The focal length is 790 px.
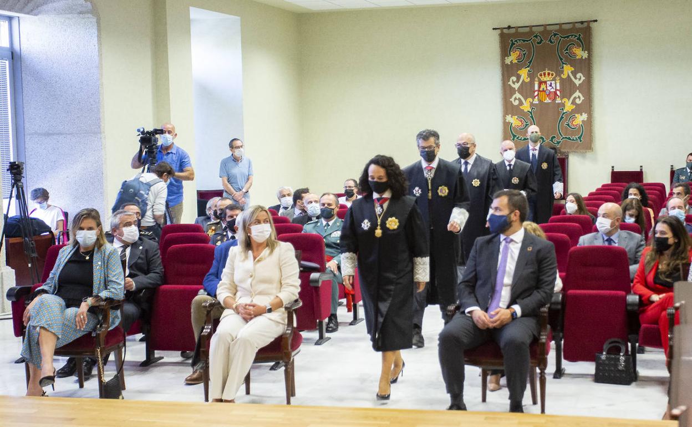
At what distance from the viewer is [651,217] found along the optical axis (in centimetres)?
775

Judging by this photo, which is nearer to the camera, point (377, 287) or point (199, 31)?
point (377, 287)

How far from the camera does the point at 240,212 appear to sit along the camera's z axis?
21.1ft

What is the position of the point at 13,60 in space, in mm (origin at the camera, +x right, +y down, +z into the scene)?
(-4041, -1861, 9562)

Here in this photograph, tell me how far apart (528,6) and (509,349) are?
34.1ft

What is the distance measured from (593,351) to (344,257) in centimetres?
163

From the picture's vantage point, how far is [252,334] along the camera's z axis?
13.9 ft

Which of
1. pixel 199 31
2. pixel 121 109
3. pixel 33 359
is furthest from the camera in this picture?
pixel 199 31

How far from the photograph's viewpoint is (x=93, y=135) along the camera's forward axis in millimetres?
9547

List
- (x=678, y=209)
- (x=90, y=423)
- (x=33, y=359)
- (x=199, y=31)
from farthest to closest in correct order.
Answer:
(x=199, y=31), (x=678, y=209), (x=33, y=359), (x=90, y=423)

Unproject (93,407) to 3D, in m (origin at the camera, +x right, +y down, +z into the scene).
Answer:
(-1.04, 0.80, 3.26)

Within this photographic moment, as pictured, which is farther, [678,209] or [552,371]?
[678,209]

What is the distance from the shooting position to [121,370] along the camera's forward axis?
478 centimetres

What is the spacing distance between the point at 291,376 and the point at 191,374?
852 mm

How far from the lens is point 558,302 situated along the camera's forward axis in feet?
14.8

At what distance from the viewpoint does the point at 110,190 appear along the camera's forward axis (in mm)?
9695

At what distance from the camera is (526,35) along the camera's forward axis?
13195mm

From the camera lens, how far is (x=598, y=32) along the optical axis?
12898 mm

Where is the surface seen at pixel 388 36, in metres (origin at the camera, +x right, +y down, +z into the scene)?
(0.76, -3.12, 13.88)

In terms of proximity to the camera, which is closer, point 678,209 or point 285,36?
point 678,209

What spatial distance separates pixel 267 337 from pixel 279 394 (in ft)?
1.76

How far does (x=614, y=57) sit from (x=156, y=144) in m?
8.04

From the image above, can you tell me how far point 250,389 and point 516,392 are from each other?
1.70 m
